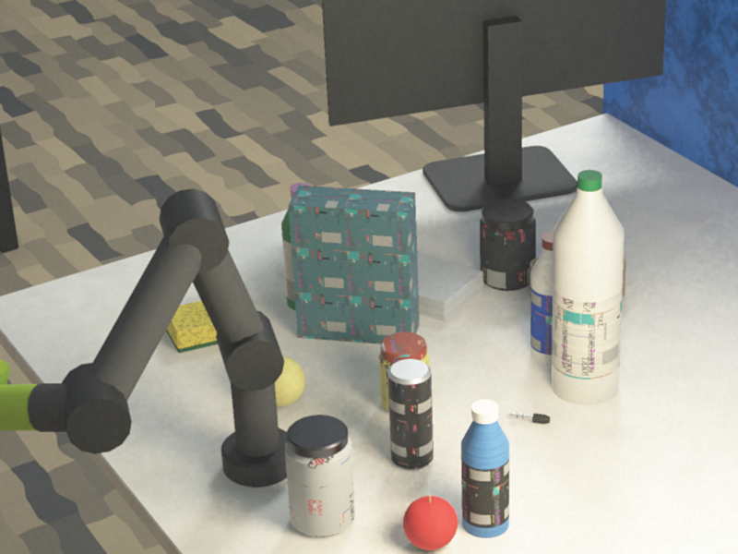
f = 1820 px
The monitor at pixel (487, 67) is at a depth of 2.79 m.
The jar at pixel (319, 475) lies at a distance from the bottle at pixel (485, 474) of about 0.19 m.
The plug at pixel (534, 417) appears at a camera distance of 2.32 m.
The monitor at pixel (487, 67) and the plug at pixel (534, 417) sit about 0.69 m from each other.
Seen from the camera, the spot at pixel (440, 213) lies at a depth of 2.83 m.
Measured in 3D, the distance from the spot at pixel (472, 227) to the spot at pixel (536, 415) is 0.54 m.
